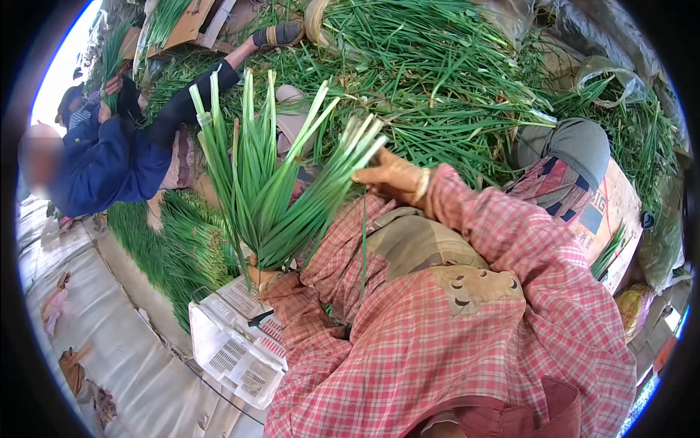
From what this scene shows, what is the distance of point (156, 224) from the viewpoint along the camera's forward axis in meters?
0.96

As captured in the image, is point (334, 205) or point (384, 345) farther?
point (334, 205)

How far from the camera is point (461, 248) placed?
0.27 metres

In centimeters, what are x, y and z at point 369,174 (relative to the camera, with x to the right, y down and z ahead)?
(1.6, -6.2, 30.4)

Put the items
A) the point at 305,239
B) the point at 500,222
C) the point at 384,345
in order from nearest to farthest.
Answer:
the point at 384,345
the point at 500,222
the point at 305,239

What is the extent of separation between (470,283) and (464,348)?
0.215ft

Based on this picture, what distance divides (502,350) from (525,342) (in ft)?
0.23

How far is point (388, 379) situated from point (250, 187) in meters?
0.28

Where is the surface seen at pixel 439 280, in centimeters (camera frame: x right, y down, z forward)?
(8.4, 6.3, 21.6)

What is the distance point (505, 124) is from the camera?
14.34 inches

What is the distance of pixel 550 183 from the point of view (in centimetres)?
25.0

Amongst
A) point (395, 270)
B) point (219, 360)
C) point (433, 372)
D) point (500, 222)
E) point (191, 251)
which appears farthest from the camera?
point (219, 360)

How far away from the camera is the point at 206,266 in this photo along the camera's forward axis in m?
0.75

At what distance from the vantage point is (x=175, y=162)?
0.64 meters

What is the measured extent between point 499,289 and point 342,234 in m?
0.23

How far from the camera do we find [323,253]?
33.7cm

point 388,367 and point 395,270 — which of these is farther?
point 395,270

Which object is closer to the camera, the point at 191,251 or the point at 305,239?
the point at 305,239

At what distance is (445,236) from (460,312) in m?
0.12

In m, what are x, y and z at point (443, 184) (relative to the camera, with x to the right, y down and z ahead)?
(0.117, -0.048, 0.288)

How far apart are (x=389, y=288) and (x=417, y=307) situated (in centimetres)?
7.5

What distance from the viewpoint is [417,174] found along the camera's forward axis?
11.81 inches

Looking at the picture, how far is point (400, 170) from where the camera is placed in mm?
302
